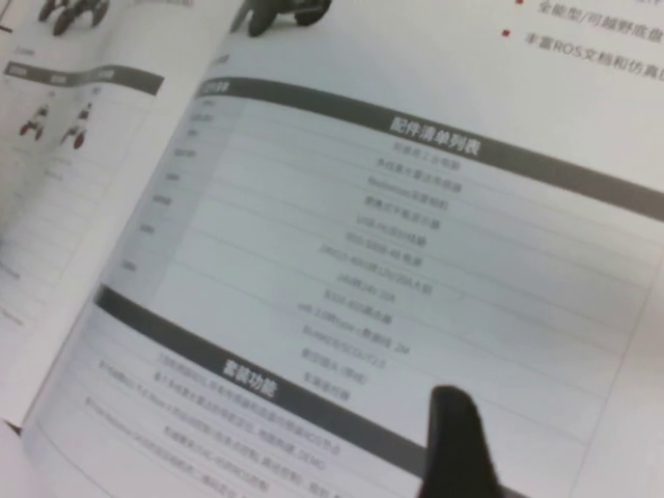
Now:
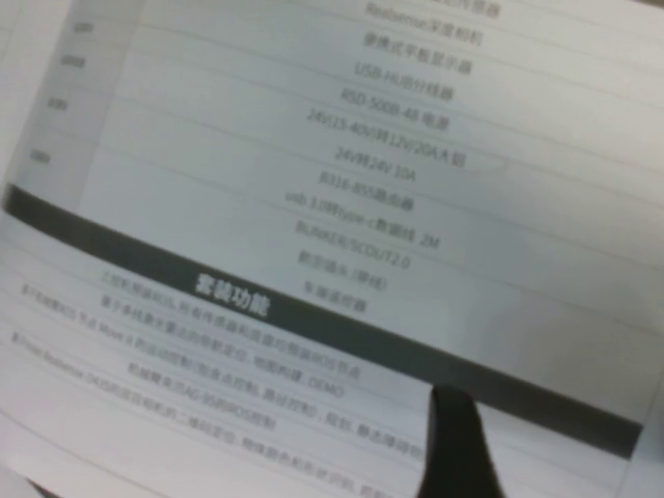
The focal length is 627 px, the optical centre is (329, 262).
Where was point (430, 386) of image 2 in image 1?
[394, 466]
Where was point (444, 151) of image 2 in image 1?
[417, 282]
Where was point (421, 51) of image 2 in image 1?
[404, 211]
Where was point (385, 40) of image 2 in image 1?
[379, 202]
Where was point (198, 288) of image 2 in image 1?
[225, 371]
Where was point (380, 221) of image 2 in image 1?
[366, 330]
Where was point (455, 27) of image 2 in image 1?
[429, 197]
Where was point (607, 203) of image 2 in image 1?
[534, 331]
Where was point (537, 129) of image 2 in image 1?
[484, 273]
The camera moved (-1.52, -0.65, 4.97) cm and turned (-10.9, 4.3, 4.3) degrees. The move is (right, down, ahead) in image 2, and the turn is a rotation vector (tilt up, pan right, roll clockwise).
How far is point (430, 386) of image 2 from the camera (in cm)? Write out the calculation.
Same point in image 1: (394, 466)
Lens distortion: small
Corrected for the turn = (394, 466) rotated by (10.9, -4.3, -4.3) degrees = (355, 336)
Parallax in x = 355 - 430 = -75 px
Pixels from centre = 355 - 329 = 26 px
Depth = (focal length * move right - pixels from centre * move ahead) / parallax = (627 * (-1.52) - 26 * 4.97) / (-75) = (-953.04 - 129.22) / (-75) = -1082.26 / (-75) = 14.4 cm
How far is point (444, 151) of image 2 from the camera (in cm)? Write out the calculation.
Same point in image 1: (417, 282)
Lens distortion: small
Corrected for the turn = (417, 282) rotated by (10.9, -4.3, -4.3) degrees = (367, 157)
Parallax in x = 367 - 444 = -77 px
Pixels from centre = 367 - 329 = 38 px
Depth = (focal length * move right - pixels from centre * move ahead) / parallax = (627 * (-1.52) - 38 * 4.97) / (-77) = (-953.04 - 188.86) / (-77) = -1141.9 / (-77) = 14.8 cm
